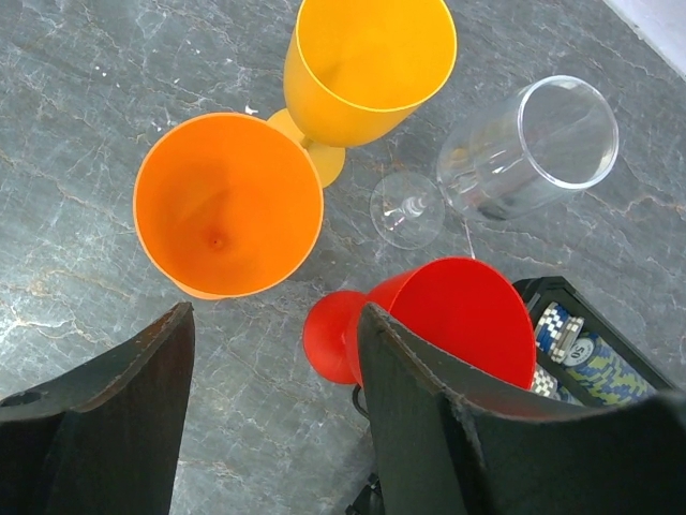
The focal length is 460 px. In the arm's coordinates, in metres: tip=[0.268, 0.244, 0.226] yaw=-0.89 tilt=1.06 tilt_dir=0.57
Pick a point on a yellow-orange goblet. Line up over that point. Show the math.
Yellow-orange goblet: pixel (372, 47)
Where the gripper would land: (225, 324)
Offset right in the picture: about 0.077 m
Offset up in the picture: about 0.163 m
Picture right, in the arm's axes = (cos(yaw), sin(yaw)) = (cos(-0.89), sin(-0.89)) = (0.629, -0.777)
Picture up, in the arm's axes = (-sin(yaw), cos(yaw)) = (0.777, 0.629)
Move = offset right * picture right + offset up * picture up = 0.077 * (0.629, -0.777) + 0.163 * (0.777, 0.629) = (0.175, 0.043) m
Target = tip + move = (0.268, 0.244) + (0.175, 0.043) = (0.443, 0.287) m
Distance to move = sqrt(0.175^2 + 0.043^2) = 0.180 m
Lined up already (within 0.02 m)? 0.180 >= 0.02, so no
